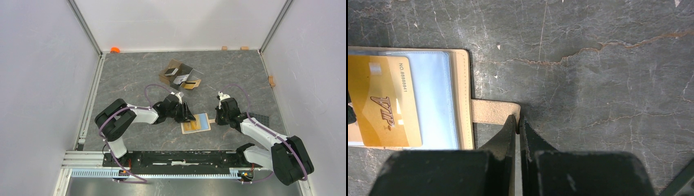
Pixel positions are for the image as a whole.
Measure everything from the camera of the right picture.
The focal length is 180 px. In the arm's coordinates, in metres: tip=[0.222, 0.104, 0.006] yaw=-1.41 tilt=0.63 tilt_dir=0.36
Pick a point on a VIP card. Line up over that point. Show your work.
VIP card: at (385, 102)
Spot straight below the gripper: (518, 116)
Gap right in the picture ≈ -0.118 m
Gap up in the picture ≈ 0.012 m
Picture right, in the arm's axes = (cos(yaw), sin(yaw)) = (cos(-1.41), sin(-1.41)) = (0.160, -0.987)
Picture up, in the arm's axes = (-sin(yaw), cos(yaw)) = (0.987, 0.160)
Move = gap right * picture right + gap up * picture up = -0.118 * (0.160, -0.987) + 0.012 * (0.987, 0.160) = (-0.007, 0.118) m
Target = tip + move = (0.222, 0.104) + (-0.007, 0.118) = (0.215, 0.222) m
Distance to move = sqrt((-0.007)^2 + 0.118^2) = 0.118 m
Already lined up (within 0.02 m)? 0.118 >= 0.02, so no
